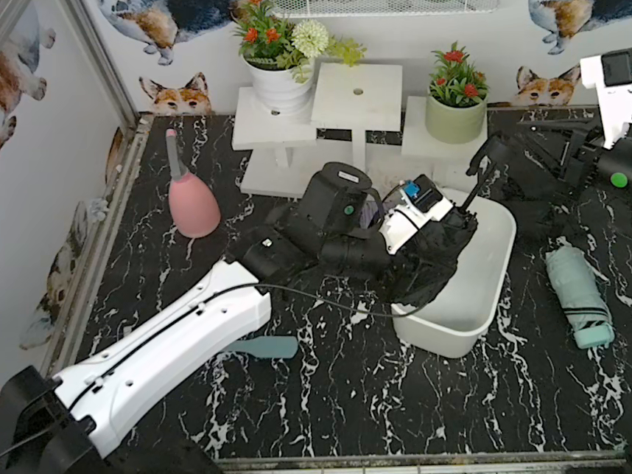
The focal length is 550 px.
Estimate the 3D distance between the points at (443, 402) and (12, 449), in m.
0.595
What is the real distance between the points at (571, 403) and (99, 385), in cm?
69.1
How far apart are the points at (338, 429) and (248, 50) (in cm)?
61.8
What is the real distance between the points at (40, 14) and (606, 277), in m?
1.084
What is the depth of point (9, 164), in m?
0.810
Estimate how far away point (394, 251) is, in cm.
63.7
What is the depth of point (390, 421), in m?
0.825
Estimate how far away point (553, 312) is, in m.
0.935
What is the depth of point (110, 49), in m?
1.128
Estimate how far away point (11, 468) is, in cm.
42.7
